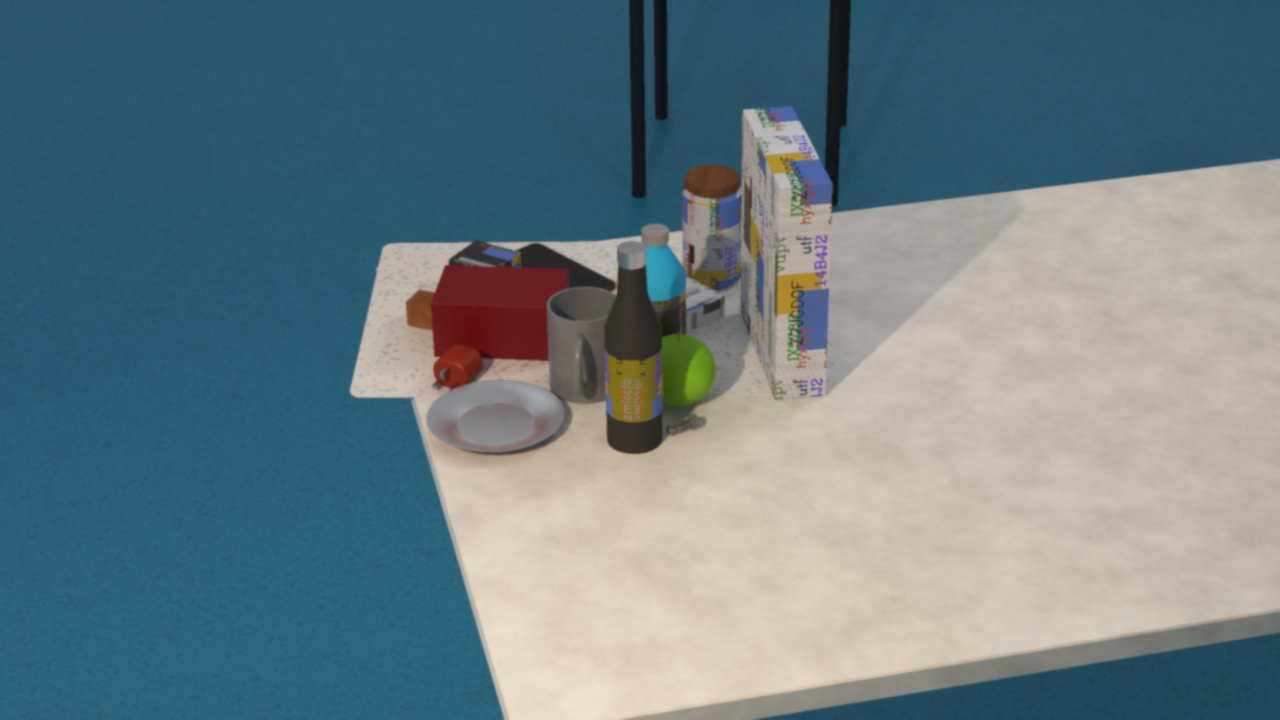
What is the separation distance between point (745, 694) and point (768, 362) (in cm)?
55.2

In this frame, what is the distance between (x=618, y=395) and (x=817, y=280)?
25.1 cm

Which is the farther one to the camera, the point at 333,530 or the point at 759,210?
the point at 333,530

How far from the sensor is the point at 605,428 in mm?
2431

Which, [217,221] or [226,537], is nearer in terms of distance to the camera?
[226,537]

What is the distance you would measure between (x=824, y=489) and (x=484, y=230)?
211.3 cm

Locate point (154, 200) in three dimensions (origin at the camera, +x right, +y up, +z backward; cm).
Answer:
(-96.7, 31.8, -447.4)

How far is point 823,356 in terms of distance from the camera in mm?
2457

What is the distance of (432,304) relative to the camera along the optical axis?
8.310 feet

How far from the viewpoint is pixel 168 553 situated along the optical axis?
3416 millimetres

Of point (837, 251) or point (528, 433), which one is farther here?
point (837, 251)

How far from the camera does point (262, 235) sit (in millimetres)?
4335

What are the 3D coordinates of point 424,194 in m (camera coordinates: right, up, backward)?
(-0.430, 0.330, -4.482)

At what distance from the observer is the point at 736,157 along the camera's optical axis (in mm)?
4613

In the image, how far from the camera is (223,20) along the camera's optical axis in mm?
5306

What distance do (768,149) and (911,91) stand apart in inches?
99.77

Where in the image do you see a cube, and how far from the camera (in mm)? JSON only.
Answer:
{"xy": [420, 310], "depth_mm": 2612}

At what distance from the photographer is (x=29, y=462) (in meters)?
3.643
